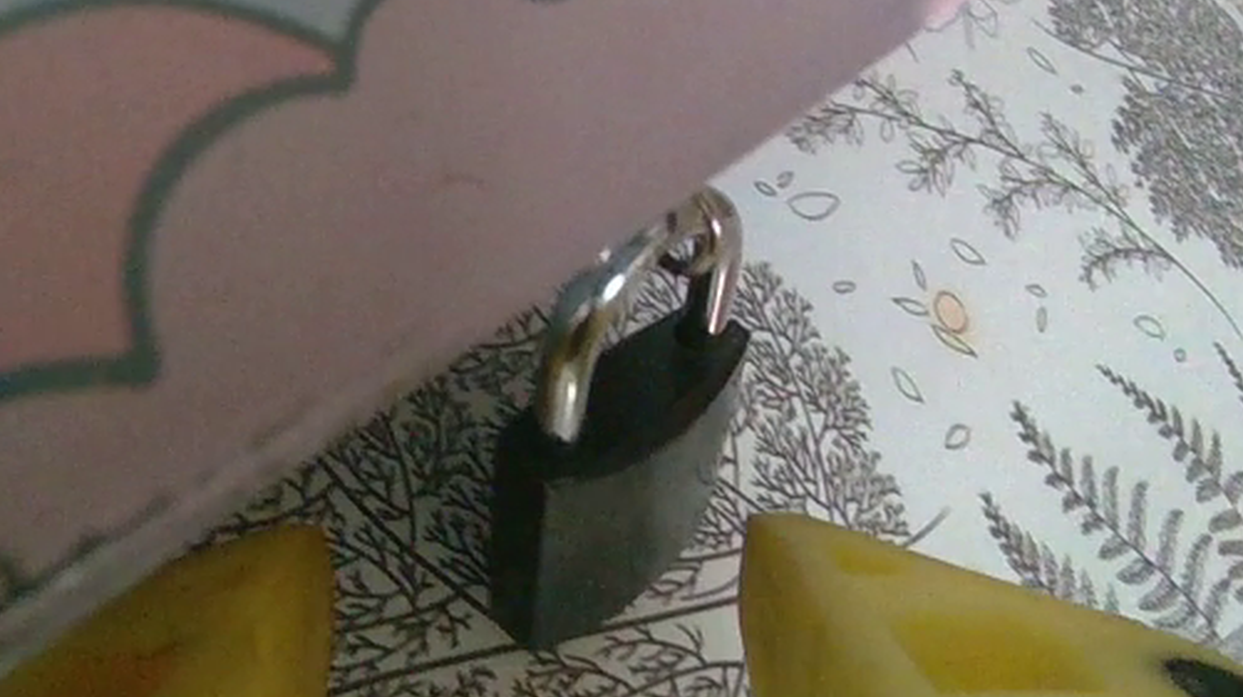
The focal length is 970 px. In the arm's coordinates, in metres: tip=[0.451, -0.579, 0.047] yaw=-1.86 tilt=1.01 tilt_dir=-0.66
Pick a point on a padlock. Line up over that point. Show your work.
Padlock: pixel (604, 467)
Where the gripper would land: (501, 575)
Gap right in the image ≈ 0.006 m
Gap up in the image ≈ 0.010 m
Image right, in the arm's axes = (cos(yaw), sin(yaw)) = (cos(-1.86), sin(-1.86)) = (-0.285, -0.958)
Image up, in the arm's axes = (-sin(yaw), cos(yaw)) = (0.958, -0.285)
Move = gap right × image right + gap up × image up = 0.006 × (-0.285, -0.958) + 0.010 × (0.958, -0.285) = (0.008, -0.009) m
Target = tip + move = (0.451, -0.579) + (0.008, -0.009) = (0.459, -0.588) m
Distance to move = √(0.008² + (-0.009)²) = 0.012 m
Lined up before moving (within 0.02 m)? 0.012 < 0.02, so yes
